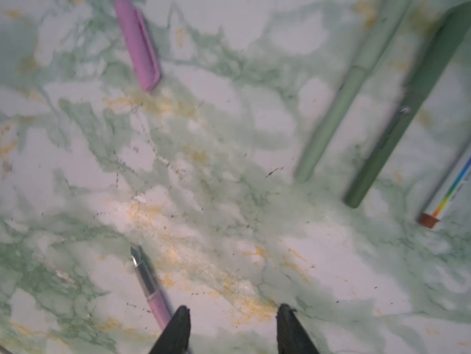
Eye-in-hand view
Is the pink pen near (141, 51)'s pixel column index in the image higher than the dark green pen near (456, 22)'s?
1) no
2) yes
1

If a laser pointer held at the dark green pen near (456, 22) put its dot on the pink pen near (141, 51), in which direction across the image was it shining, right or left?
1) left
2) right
1

